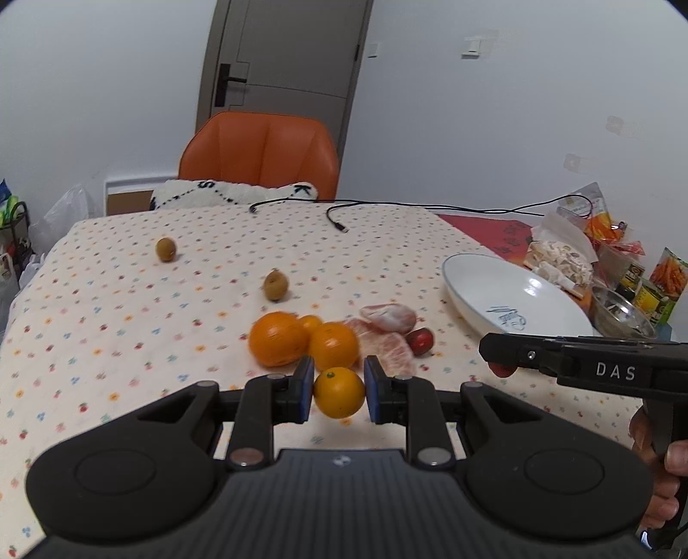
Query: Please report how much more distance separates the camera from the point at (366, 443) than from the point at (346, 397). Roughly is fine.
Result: Looks like 6 centimeters.
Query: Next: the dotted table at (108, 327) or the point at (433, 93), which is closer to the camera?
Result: That would be the dotted table at (108, 327).
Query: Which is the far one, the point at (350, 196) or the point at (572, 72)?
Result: The point at (350, 196), I'd say.
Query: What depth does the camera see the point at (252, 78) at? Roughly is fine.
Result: The depth is 138 centimeters.
